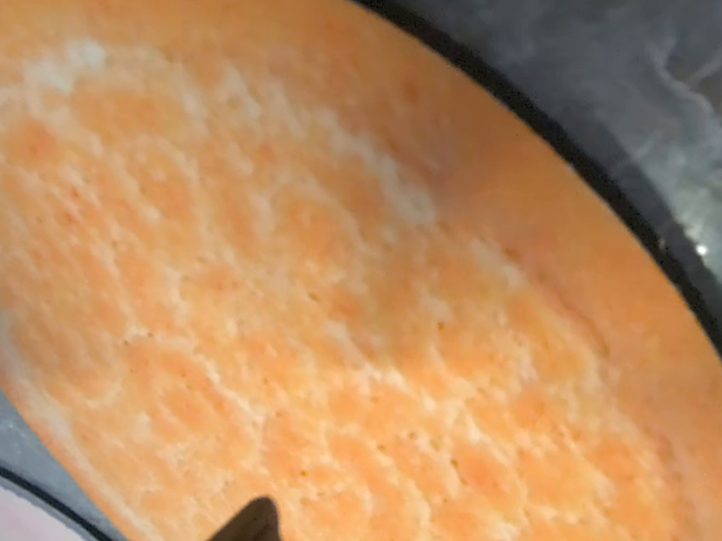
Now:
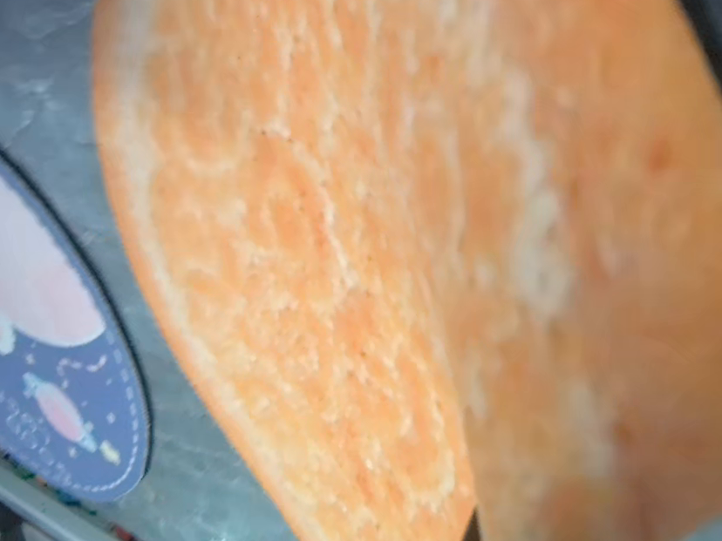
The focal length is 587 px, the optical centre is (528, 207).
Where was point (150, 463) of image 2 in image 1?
out of view
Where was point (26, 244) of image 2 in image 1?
[70, 540]
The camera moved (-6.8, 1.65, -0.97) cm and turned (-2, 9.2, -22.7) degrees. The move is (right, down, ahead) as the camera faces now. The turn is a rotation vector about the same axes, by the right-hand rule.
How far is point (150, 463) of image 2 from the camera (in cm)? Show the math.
Match in image 1: out of view, so can't triangulate
Depth ≈ 24.0 cm
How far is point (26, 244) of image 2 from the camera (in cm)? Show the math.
Match in image 1: (70, 540)
Lens distortion: small, but non-square pixels can throw off triangulation
Depth ≈ 21.0 cm
